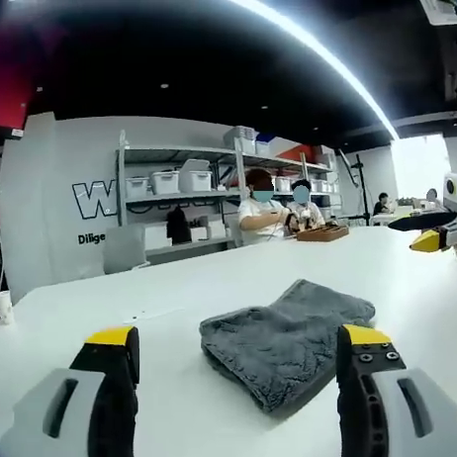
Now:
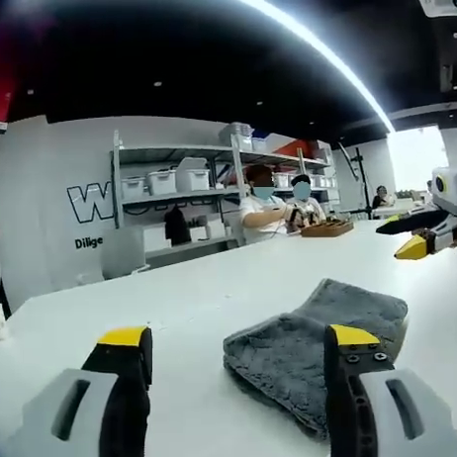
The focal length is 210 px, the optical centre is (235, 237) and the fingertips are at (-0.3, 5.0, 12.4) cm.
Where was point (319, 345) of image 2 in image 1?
[282, 334]
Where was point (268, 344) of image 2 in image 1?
[237, 329]
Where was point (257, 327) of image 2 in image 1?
[229, 315]
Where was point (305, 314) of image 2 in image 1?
[276, 308]
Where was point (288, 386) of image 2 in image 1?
[244, 361]
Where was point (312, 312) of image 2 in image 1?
[281, 307]
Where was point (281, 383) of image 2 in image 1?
[240, 359]
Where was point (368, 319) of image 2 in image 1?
[328, 316]
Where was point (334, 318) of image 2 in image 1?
[300, 313]
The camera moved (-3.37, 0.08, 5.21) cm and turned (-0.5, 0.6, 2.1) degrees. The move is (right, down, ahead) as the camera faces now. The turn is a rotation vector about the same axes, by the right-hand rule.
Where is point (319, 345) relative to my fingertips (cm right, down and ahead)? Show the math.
Match in image 1: (282, 334)
Lens distortion: too large to triangulate
Depth ≈ 19.5 cm
Right of the camera ≈ 9.3 cm
Down from the camera ≈ 11.9 cm
From the fingertips = (right, down, depth) - fingertips = (9.3, 11.9, 19.5) - (-0.3, 5.0, 12.4) = (9.6, 6.9, 7.1) cm
Between the fingers? no
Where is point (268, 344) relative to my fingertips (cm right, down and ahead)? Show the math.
Match in image 1: (237, 329)
Lens distortion: too large to triangulate
Depth ≈ 21.5 cm
Right of the camera ≈ 3.7 cm
Down from the camera ≈ 12.2 cm
From the fingertips = (right, down, depth) - fingertips = (3.7, 12.2, 21.5) - (-0.3, 5.0, 12.4) = (4.0, 7.2, 9.1) cm
Between the fingers? no
